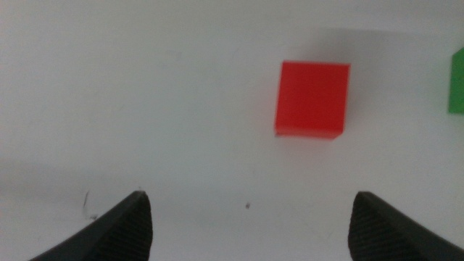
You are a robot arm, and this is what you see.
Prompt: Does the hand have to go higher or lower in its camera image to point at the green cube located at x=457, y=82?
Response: up

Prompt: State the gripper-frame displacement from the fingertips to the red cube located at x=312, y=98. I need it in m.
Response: right by 0.052, up by 0.008 and forward by 0.137

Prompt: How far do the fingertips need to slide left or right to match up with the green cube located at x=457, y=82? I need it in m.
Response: right by 0.175

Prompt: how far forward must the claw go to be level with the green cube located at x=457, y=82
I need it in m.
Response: 0.163

